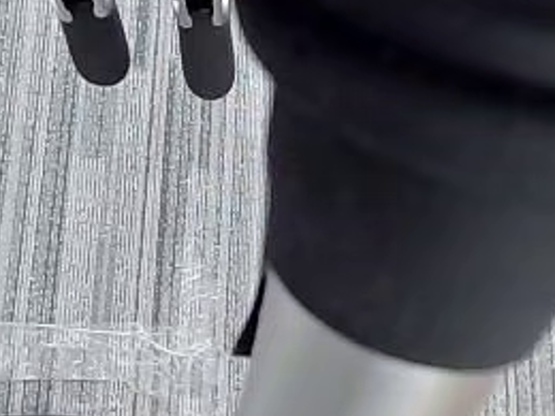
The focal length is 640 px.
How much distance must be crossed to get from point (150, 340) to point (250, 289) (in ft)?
0.346

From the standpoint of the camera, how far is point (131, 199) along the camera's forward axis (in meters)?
0.606

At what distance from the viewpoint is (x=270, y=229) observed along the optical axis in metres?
0.066

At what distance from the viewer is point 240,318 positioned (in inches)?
24.17

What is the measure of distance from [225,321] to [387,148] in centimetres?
57.2

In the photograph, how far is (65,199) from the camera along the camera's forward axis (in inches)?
23.23

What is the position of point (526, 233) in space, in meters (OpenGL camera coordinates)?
(0.020, -0.002, -0.051)

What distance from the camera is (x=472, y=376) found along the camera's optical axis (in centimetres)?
6.5

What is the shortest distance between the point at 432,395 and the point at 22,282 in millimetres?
555

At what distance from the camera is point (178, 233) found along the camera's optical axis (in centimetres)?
61.3

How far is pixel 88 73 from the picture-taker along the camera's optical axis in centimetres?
21.3

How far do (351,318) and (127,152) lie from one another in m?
0.575

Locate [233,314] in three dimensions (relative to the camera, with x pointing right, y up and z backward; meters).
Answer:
(-0.040, -0.100, -0.613)

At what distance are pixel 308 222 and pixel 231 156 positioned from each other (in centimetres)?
59.1

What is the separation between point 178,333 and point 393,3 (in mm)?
570

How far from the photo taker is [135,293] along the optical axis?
1.936ft

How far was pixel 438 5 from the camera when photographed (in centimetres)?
4.5

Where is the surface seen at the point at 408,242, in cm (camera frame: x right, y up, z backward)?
(1.1, -0.3, -5.4)
